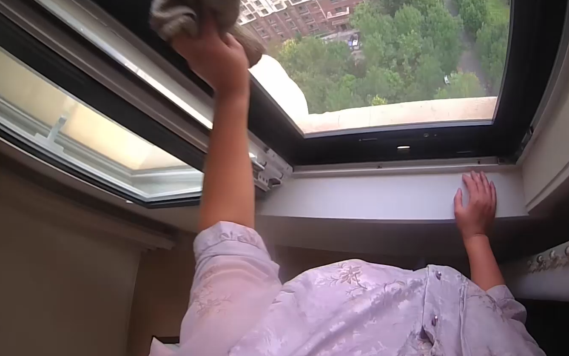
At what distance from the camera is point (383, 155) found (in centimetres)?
58.0

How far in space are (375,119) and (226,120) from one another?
471mm

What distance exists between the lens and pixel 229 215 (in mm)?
359

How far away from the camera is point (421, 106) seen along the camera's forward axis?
63.7 centimetres

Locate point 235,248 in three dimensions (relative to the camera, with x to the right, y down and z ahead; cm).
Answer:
(-5.9, 8.7, 31.3)

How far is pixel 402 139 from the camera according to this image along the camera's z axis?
0.552m

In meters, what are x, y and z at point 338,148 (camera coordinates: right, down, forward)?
(0.127, -0.068, 0.610)

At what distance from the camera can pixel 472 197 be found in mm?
426

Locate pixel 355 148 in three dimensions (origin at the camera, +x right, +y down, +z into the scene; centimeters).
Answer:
(16.6, -6.9, 59.4)

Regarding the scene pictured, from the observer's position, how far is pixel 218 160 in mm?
359

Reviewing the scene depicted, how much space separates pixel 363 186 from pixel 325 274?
339 mm

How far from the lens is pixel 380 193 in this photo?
0.561m

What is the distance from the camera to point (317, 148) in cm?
62.0

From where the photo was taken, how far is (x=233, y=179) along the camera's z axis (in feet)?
1.195
